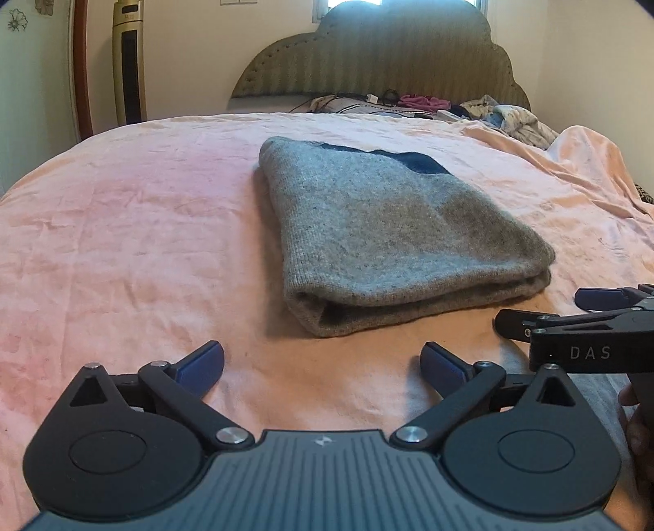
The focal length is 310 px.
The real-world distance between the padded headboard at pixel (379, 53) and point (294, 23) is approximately 45.3 cm.
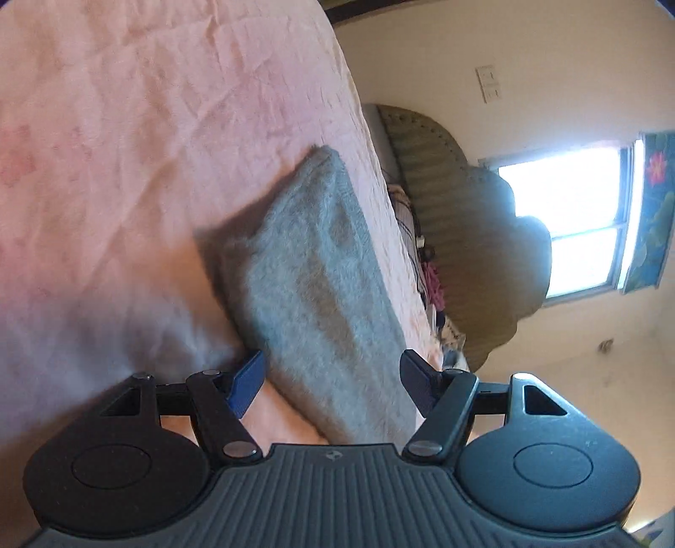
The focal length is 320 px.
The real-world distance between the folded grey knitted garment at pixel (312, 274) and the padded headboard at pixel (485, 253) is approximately 162.3 cm.
